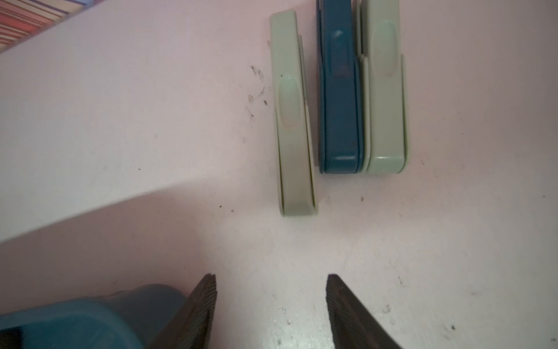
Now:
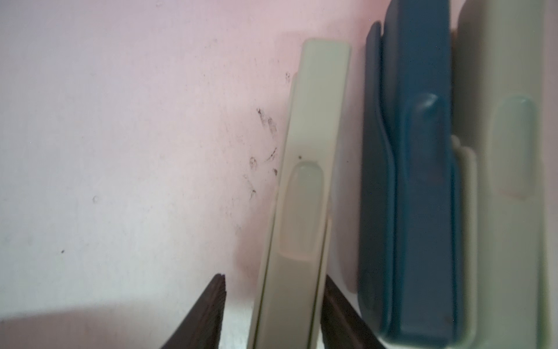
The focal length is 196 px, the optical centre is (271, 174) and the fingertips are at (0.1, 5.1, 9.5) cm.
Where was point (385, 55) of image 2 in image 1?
[321, 19]
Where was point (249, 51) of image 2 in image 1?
[243, 32]
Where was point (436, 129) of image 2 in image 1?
[344, 47]
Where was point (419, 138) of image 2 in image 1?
[335, 53]
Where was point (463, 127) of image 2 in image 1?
[363, 48]
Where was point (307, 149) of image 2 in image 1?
[285, 70]
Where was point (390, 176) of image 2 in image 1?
[321, 77]
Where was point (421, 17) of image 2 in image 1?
out of view
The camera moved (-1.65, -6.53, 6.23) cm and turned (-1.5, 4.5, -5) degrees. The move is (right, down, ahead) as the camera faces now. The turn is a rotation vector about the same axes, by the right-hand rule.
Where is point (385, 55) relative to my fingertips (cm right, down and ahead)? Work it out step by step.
Match in image 1: (321, 19)
Lens distortion: small
Corrected for the turn = (321, 19) rotated by (1.5, -4.5, 5) degrees = (319, 18)
Disparity in x = 319 − 385 = -66 px
Pixels from centre = 319 − 271 = 48 px
Depth = (focal length × move right − pixels from centre × move ahead) ÷ disparity = (196 × (-1.65) − 48 × 6.23) ÷ (-66) = (-323.4 − 299.04) ÷ (-66) = -622.44 ÷ (-66) = 9.4 cm
Right of the camera ≈ 5.6 cm
Down from the camera ≈ -5.4 cm
From the fingertips = (right, down, depth) − fingertips = (5.6, -5.4, 9.4) − (0.1, 5.1, 9.5) = (5.5, -10.5, -0.1) cm
Is that point where the fingertips would close? no
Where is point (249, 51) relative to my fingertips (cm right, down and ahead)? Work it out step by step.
Match in image 1: (243, 32)
Lens distortion: small, but non-square pixels can throw off triangulation
Depth ≈ 12.2 cm
Right of the camera ≈ -1.3 cm
Down from the camera ≈ -7.1 cm
From the fingertips = (right, down, depth) − fingertips = (-1.3, -7.1, 12.2) − (0.1, 5.1, 9.5) = (-1.4, -12.2, 2.7) cm
Is that point where the fingertips would close? no
